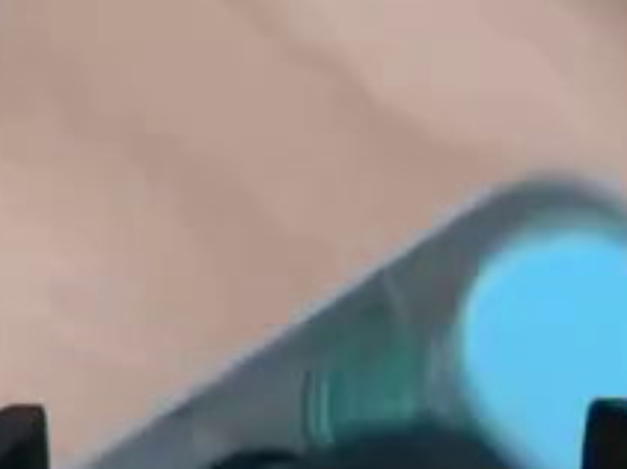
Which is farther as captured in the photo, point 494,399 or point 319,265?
point 319,265

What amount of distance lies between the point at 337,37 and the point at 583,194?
0.282ft

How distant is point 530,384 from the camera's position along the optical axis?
156 millimetres

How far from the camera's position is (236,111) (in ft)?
0.885

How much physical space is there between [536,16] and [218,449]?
6.56 inches

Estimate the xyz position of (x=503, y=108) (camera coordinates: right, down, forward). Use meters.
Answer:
(0.055, -0.037, 0.294)

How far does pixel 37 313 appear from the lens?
23.8 cm

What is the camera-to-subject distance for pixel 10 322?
0.772ft

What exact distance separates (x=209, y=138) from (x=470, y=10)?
9.3 centimetres

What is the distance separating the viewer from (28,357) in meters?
0.234

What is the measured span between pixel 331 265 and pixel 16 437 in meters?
0.174

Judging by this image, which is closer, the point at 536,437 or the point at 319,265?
the point at 536,437

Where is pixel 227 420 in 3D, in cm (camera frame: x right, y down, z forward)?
(-2.2, 4.7, 24.0)

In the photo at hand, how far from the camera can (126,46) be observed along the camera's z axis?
0.267m

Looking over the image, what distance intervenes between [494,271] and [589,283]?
1.7 cm

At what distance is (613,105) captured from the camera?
0.999 ft

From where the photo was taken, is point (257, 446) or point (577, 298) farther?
point (257, 446)

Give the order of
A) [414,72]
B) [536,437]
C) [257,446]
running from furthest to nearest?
[414,72] > [257,446] > [536,437]

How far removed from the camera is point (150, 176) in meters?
0.257

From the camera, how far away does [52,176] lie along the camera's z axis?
0.250m

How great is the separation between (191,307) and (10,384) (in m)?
0.050

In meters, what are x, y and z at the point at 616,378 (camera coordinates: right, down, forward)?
(0.049, 0.024, 0.160)

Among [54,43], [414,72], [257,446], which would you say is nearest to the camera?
[257,446]
